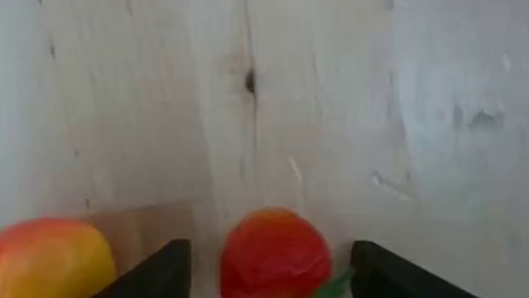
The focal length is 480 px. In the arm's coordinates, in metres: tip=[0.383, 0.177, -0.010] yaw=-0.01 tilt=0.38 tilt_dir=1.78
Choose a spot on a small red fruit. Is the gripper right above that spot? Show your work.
Small red fruit: at (273, 266)
Spot straight below the gripper: (272, 258)
Gap right in the image ≈ 0.000 m
Gap up in the image ≈ -0.001 m
Image right, in the arm's axes = (cos(yaw), sin(yaw)) = (cos(-0.01), sin(-0.01)) = (1.000, -0.010)
Image up, in the arm's axes = (-sin(yaw), cos(yaw)) = (0.010, 1.000)
Move = gap right × image right + gap up × image up = 0.000 × (1.000, -0.010) + (-0.001) × (0.010, 1.000) = (0.000, -0.001) m
New position = tip + move = (0.383, 0.177) + (0.000, -0.001) = (0.383, 0.176) m
Distance to move = √(0.000² + (-0.001)²) = 0.001 m
Lined up (within 0.02 m)? 0.001 < 0.02, so yes
